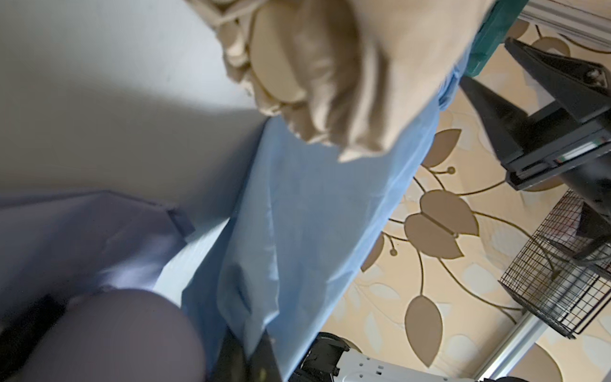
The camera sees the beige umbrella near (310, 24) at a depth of 4.4 cm.
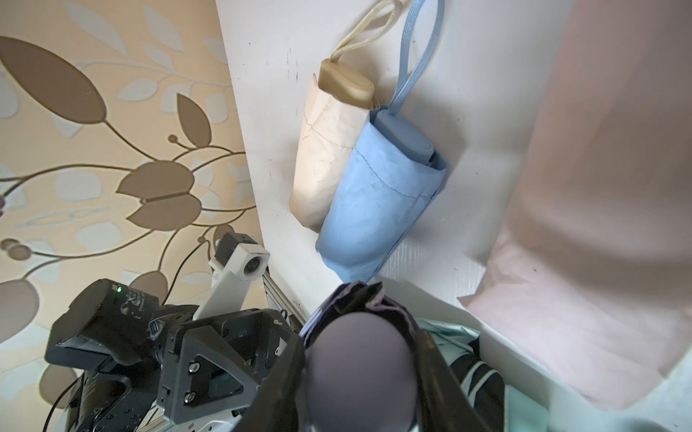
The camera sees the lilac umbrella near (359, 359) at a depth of 8.0 cm.
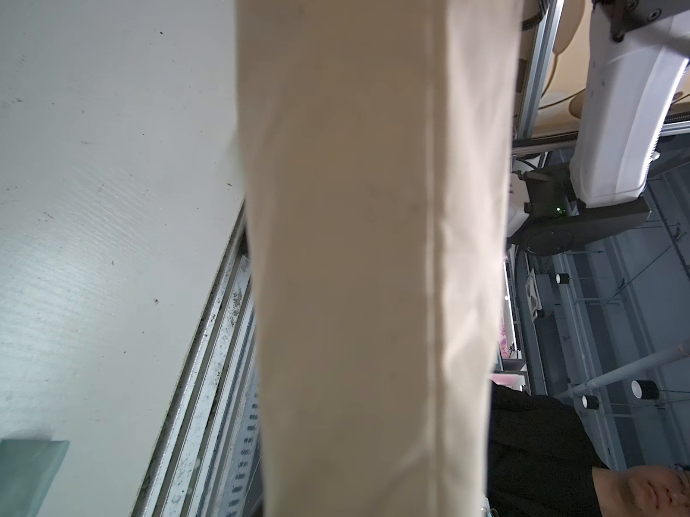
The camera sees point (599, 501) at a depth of 66.5 cm.
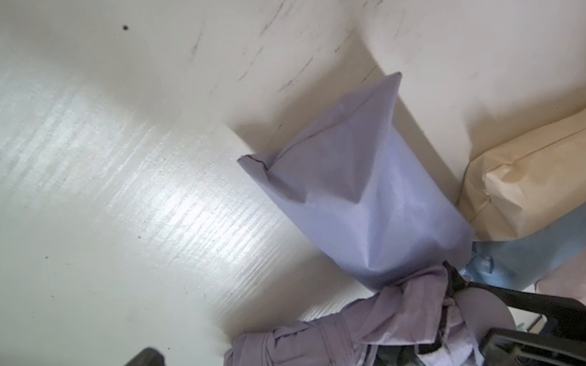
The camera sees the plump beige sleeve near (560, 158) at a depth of 18.8 cm.
